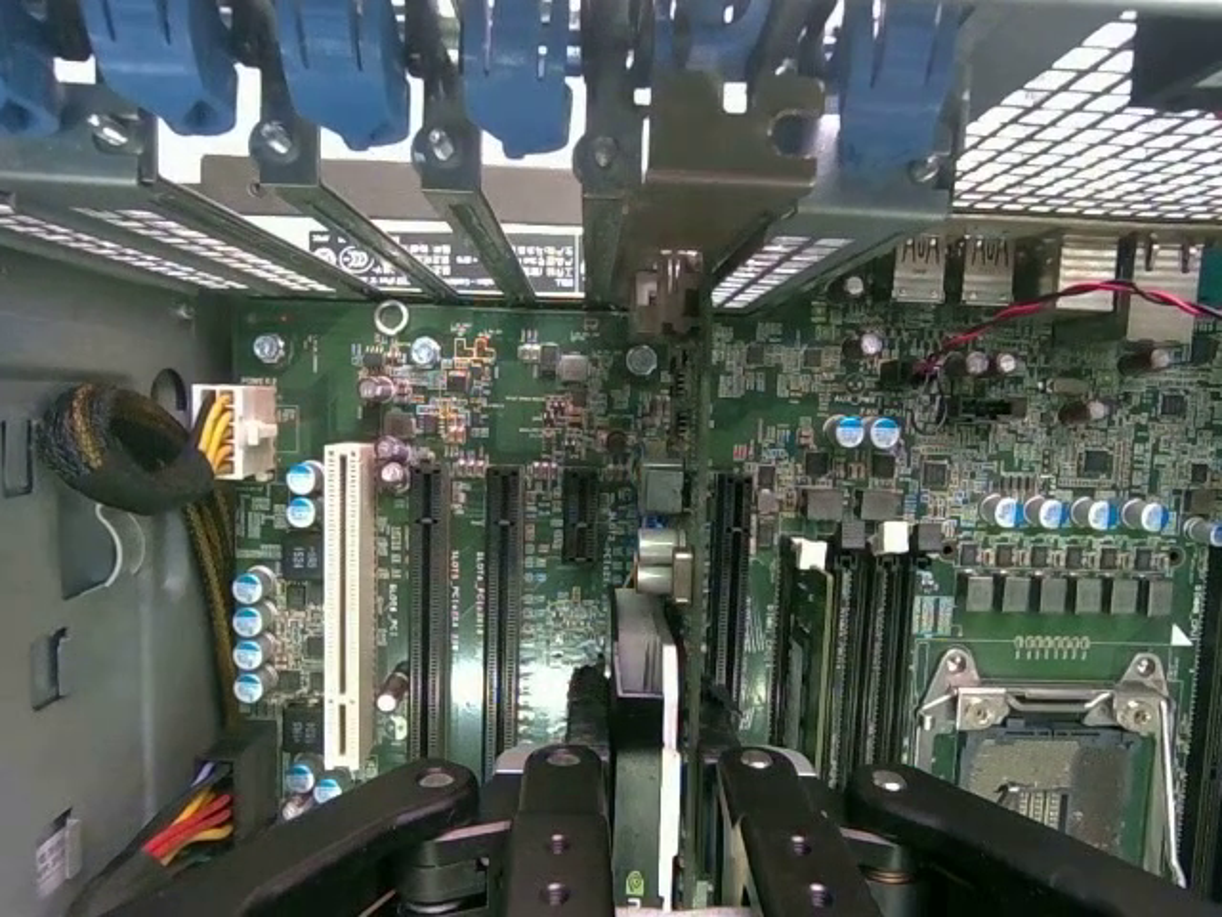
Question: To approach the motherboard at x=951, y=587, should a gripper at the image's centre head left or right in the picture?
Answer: right

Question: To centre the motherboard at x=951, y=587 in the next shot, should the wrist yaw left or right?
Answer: right

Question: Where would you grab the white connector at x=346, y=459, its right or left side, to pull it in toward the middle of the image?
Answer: right

